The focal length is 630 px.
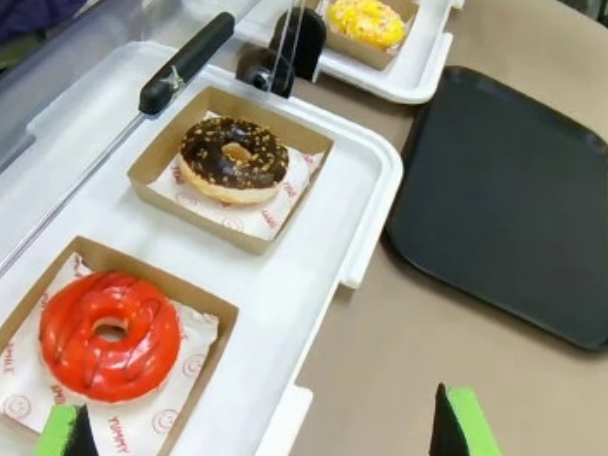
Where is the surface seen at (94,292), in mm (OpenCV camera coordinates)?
(-137, 43, 394)

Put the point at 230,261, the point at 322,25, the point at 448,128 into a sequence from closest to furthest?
the point at 230,261 → the point at 322,25 → the point at 448,128

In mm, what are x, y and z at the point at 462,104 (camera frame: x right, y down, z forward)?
(188, -143, 713)

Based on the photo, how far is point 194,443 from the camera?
15.05 inches

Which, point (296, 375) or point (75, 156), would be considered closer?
point (296, 375)

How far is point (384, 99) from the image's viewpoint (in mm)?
678

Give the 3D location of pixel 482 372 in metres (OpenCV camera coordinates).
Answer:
(0.145, 0.114, 0.480)

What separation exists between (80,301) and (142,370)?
63 mm

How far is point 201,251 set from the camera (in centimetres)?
48.0

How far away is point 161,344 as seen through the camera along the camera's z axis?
0.39m

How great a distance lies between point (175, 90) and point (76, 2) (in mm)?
442

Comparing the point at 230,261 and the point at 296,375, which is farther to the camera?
the point at 230,261

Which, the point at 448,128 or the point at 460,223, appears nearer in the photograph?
the point at 460,223

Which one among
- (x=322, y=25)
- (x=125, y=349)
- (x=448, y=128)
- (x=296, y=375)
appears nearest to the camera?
(x=125, y=349)

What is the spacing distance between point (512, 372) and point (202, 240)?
10.75 inches

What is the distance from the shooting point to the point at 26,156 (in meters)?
0.49

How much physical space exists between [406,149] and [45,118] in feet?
1.16

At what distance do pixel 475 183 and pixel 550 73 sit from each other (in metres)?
0.32

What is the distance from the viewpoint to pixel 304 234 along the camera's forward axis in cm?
51.9

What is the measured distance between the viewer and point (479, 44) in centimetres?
82.9

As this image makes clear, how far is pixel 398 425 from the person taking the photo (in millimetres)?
433

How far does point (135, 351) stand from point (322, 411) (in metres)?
0.14

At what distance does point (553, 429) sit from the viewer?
461mm
